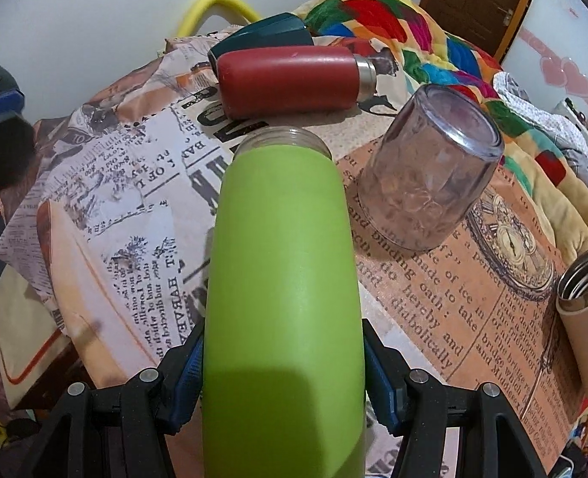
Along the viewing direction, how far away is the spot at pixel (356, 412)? 7.3 centimeters
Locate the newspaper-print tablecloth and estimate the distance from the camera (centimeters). (126, 181), 17.1 centimeters
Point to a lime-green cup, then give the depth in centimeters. (284, 301), 8.4 centimeters
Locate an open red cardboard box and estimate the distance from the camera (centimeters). not in the image
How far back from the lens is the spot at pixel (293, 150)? 11.8 centimeters
